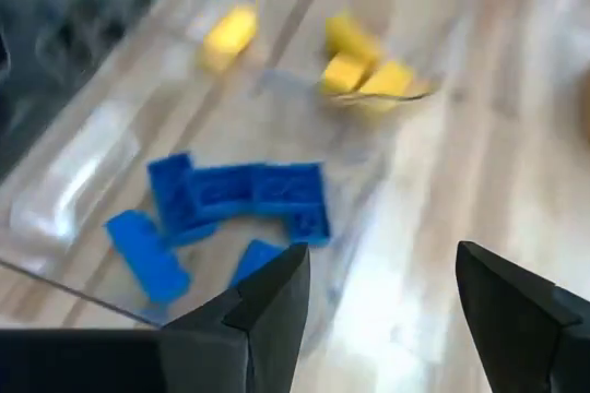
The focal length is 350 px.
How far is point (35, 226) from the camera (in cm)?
24.7
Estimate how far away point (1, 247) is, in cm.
23.9
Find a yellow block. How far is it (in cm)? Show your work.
Pixel: (227, 39)
Opposite edges: (216, 24), (243, 48)
Span in the image = sqrt((243 - 216)^2 + (48 - 24)^2) = 36 px
True span: about 3.1 cm
Depth = focal length * true span / span in the image = 350 * 3.1 / 36 = 30.1 cm
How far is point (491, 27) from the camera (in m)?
0.406
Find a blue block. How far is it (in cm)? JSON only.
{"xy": [162, 276], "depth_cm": 24.0}
